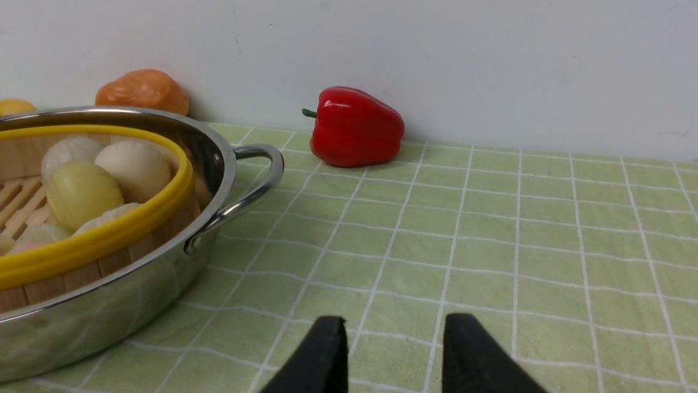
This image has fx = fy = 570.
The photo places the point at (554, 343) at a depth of 35.1 cm.
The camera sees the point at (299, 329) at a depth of 36.9 cm.
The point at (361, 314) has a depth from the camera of 37.9 cm.
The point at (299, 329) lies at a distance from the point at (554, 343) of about 16.2 cm.
